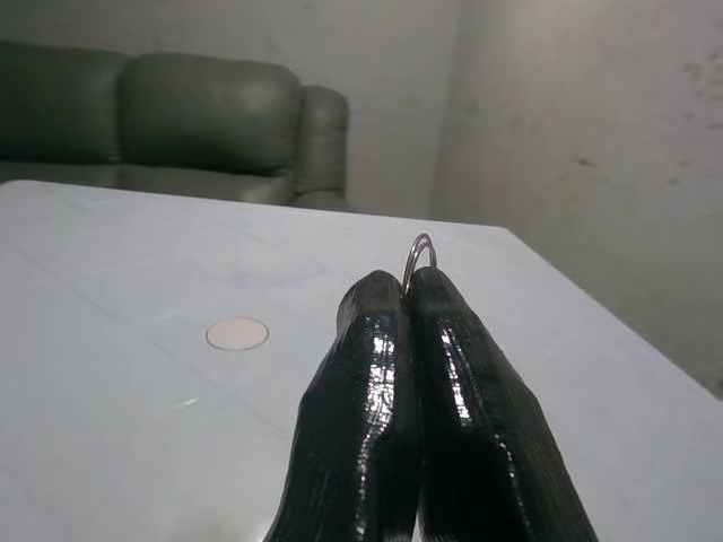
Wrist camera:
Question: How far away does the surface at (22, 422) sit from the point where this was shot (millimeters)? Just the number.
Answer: 266

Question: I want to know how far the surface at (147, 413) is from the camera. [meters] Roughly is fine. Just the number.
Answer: 0.28

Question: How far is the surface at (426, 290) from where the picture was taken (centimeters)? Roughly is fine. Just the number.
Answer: 8

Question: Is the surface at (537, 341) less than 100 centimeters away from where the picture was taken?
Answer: yes

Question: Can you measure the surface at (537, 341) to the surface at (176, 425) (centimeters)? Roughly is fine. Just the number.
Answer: 31

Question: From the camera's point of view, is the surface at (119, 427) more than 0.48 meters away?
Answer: no

